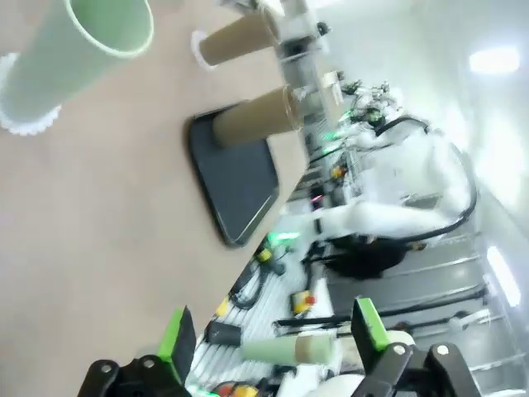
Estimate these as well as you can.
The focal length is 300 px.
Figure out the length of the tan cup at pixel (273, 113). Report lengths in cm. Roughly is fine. 17 centimetres
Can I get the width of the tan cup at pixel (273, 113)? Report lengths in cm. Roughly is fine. 7 centimetres
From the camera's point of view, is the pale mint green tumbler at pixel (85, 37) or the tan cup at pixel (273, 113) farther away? the tan cup
